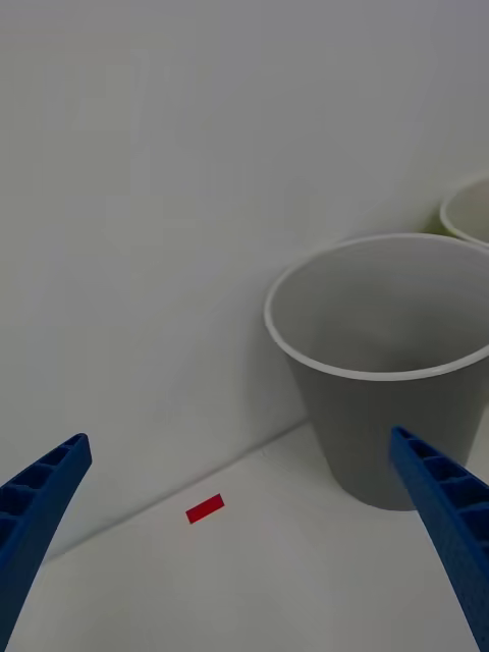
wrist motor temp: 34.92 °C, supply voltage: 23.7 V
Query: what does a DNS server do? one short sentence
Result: It translates domain names into IP addresses.
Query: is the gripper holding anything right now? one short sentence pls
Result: No, there is nothing between the gripper's fingers.
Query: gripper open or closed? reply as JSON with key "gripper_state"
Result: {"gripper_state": "open"}
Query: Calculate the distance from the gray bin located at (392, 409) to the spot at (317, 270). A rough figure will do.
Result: 18 cm.
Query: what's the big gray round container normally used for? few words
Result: holding trash
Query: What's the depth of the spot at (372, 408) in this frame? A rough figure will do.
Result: 30 cm.
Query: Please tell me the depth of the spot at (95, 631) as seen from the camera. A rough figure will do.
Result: 41 cm.
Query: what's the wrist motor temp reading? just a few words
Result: 34.92 °C
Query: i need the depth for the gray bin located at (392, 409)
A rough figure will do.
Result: 30 cm.
